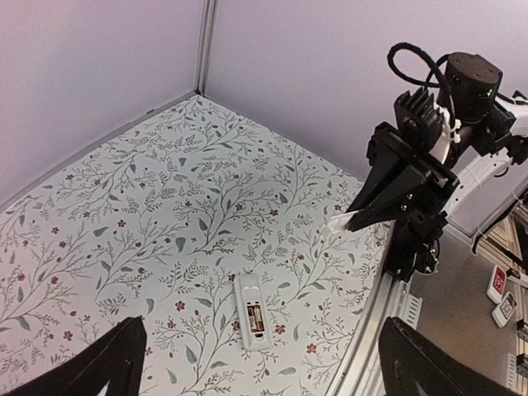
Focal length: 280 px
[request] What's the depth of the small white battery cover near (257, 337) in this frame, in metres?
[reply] 0.395 m.
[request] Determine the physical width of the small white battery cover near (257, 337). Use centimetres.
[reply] 4.5 cm.
